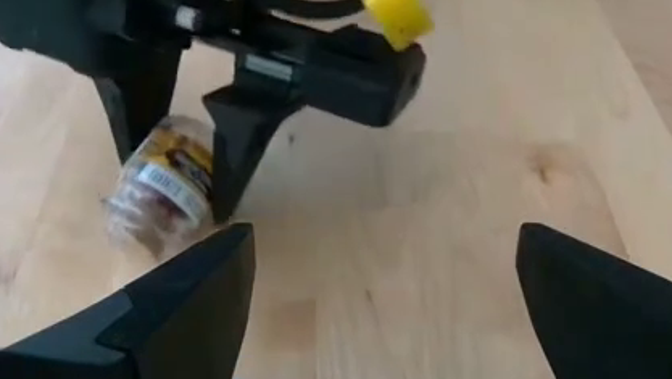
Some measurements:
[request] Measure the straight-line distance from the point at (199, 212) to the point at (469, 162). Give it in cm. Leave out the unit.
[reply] 13.6
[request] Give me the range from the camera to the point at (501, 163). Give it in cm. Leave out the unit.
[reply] 26.6
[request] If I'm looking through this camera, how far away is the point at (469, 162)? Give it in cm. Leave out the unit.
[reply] 26.8
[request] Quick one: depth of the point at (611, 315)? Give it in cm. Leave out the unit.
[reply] 7.7
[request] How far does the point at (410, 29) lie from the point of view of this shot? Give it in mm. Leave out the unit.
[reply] 181
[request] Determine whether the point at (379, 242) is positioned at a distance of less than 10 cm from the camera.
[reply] no
